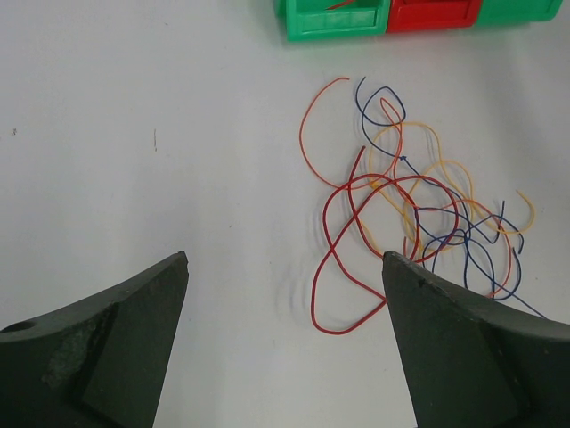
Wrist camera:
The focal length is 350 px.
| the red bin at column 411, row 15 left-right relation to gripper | Right. |
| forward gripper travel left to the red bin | 36 centimeters. |
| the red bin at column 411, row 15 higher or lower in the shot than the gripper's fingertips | Higher. |
